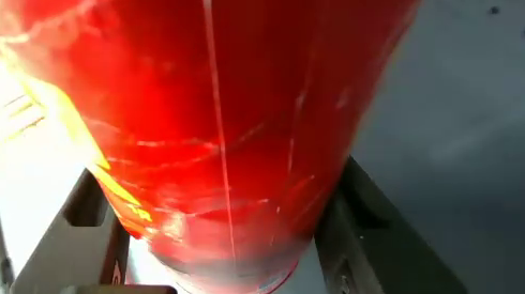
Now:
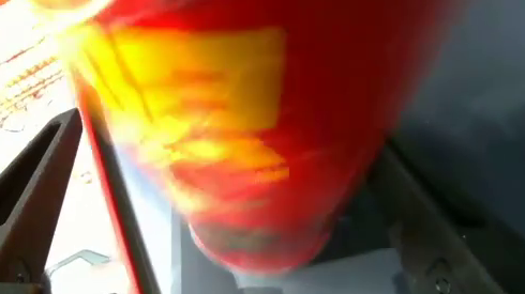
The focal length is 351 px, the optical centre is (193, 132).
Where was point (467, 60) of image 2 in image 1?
[391, 131]
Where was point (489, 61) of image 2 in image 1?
[406, 132]
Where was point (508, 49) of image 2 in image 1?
[421, 123]
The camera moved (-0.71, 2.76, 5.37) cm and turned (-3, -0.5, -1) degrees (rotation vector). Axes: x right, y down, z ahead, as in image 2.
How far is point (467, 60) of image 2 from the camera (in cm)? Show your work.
In image 1: (391, 131)
Lens distortion: small
Without the rotation = (391, 131) rotated by (3, 0.5, 1) degrees = (395, 116)
Disparity in x = 395 − 467 = -72 px
Pixels from centre = 395 − 193 = 202 px
Depth = (focal length × move right − pixels from centre × move ahead) ÷ disparity = (351 × (-0.71) − 202 × 5.37) ÷ (-72) = (-249.21 − 1084.74) ÷ (-72) = -1333.95 ÷ (-72) = 18.5 cm
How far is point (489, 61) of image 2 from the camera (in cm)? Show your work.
In image 1: (406, 132)
Lens distortion: small
Without the rotation = (406, 132) rotated by (3, 0.5, 1) degrees = (411, 117)
Disparity in x = 411 − 489 = -78 px
Pixels from centre = 411 − 193 = 218 px
Depth = (focal length × move right − pixels from centre × move ahead) ÷ disparity = (351 × (-0.71) − 218 × 5.37) ÷ (-78) = (-249.21 − 1170.66) ÷ (-78) = -1419.87 ÷ (-78) = 18.2 cm
